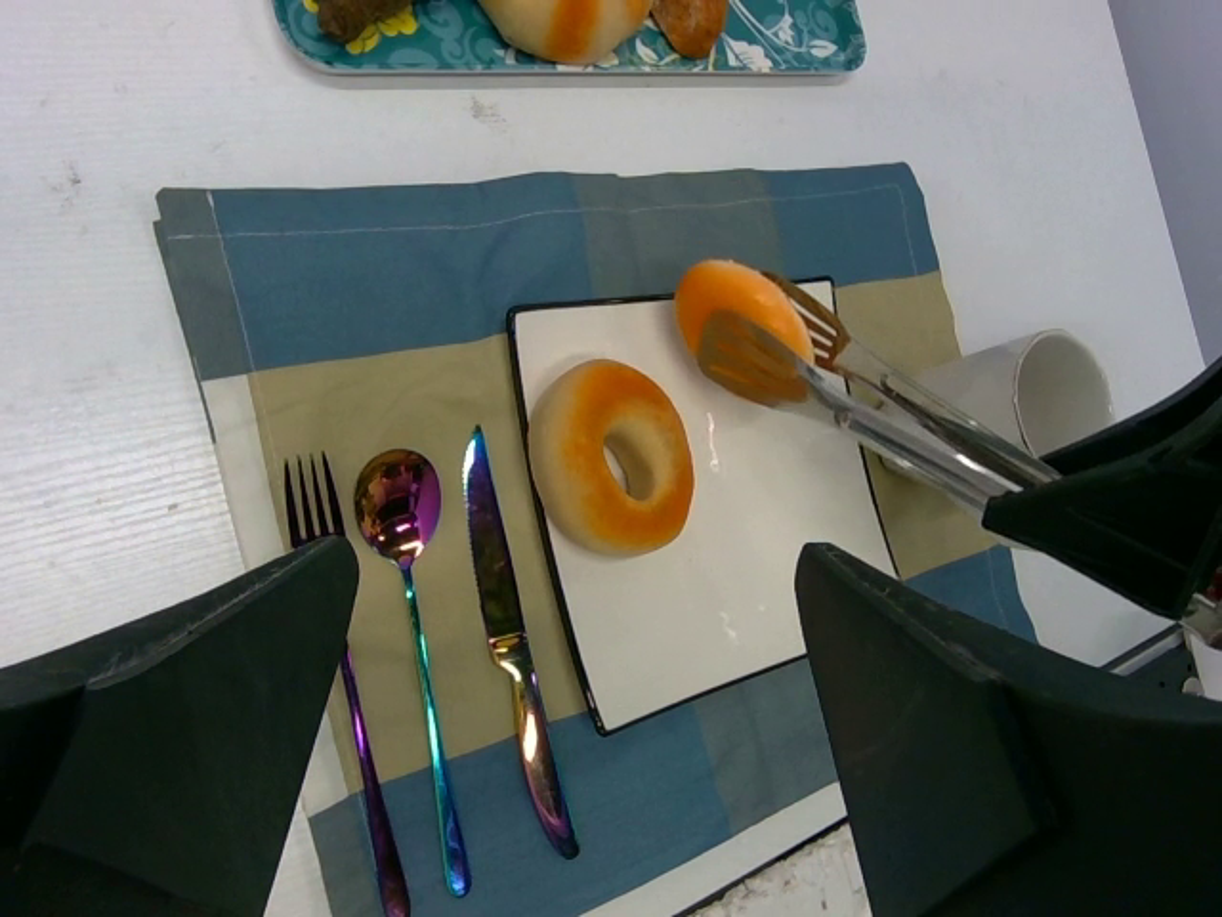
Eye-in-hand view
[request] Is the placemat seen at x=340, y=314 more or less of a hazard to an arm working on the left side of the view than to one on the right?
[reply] more
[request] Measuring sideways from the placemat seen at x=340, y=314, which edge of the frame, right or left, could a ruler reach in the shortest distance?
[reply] left
